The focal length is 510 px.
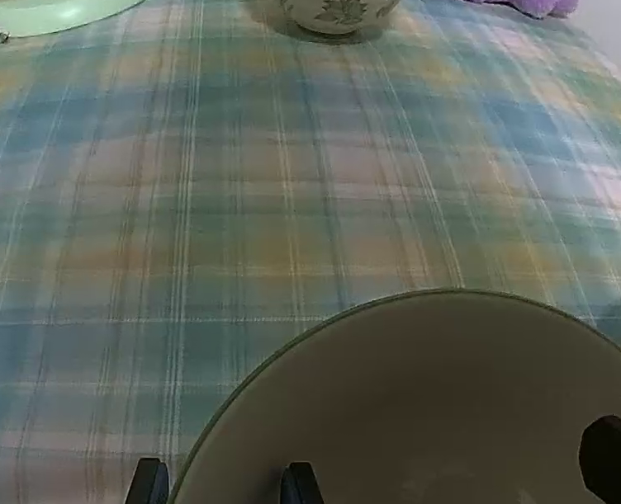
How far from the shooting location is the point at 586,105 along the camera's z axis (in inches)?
14.77

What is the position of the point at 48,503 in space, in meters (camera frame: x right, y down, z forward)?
(-0.092, 0.089, 0.147)

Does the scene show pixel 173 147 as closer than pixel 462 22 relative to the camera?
Yes

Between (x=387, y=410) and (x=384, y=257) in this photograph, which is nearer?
(x=387, y=410)

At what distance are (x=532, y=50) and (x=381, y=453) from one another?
16.99 inches

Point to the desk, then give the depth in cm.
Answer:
(216, 179), 25.7 cm

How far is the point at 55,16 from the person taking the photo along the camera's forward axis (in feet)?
1.18

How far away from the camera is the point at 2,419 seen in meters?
0.16

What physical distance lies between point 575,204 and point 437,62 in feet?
0.51

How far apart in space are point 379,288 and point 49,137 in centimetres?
20.9

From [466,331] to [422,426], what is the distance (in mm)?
28

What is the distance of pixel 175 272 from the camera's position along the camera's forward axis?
217mm

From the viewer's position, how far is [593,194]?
11.67 inches

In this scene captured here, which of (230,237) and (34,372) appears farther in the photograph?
(230,237)

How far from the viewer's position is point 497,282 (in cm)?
23.7

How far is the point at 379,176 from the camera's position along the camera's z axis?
27.2cm

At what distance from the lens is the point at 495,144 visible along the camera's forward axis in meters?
0.31

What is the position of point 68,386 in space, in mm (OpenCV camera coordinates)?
(-94, 51, 177)
